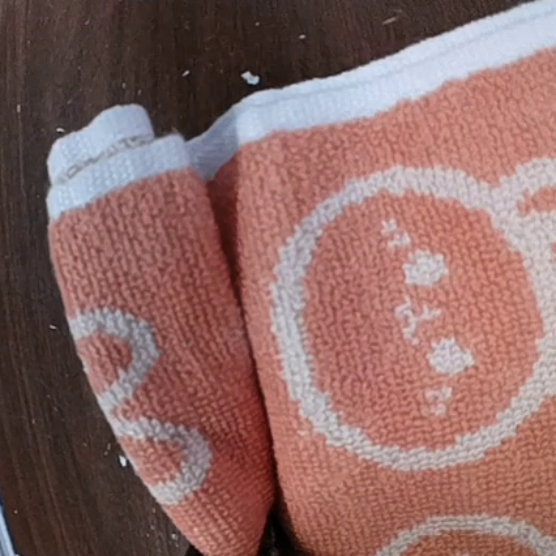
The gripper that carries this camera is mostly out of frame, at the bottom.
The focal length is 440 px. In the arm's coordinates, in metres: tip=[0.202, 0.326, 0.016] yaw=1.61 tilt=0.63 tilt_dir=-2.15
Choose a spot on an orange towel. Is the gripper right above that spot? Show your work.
Orange towel: at (372, 289)
Going straight down, the gripper lands at: (263, 524)
Error right in the picture ≈ 0.028 m
Error up in the picture ≈ 0.059 m
Picture right, in the arm's axes = (cos(yaw), sin(yaw)) = (cos(1.61), sin(1.61)) = (-0.039, 0.999)
Picture up, in the arm's axes = (-sin(yaw), cos(yaw)) = (-0.999, -0.039)
Move = error right * picture right + error up * picture up = 0.028 * (-0.039, 0.999) + 0.059 * (-0.999, -0.039) = (-0.060, 0.026) m
New position = tip + move = (0.202, 0.326) + (-0.060, 0.026) = (0.142, 0.352) m
Length of the move = sqrt((-0.060)^2 + 0.026^2) = 0.065 m
Lined up (within 0.02 m)? 0.065 >= 0.02, so no
